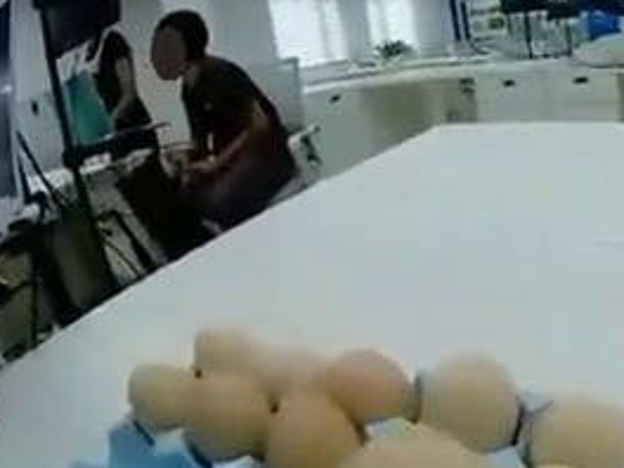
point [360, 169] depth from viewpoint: 32.5 inches
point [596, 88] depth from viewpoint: 85.2 inches
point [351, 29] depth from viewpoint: 232.4 inches
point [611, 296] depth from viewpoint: 11.9 inches
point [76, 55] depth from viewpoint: 59.7 inches
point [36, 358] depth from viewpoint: 16.8 inches
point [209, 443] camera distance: 8.1 inches
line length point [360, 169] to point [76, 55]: 49.3 inches
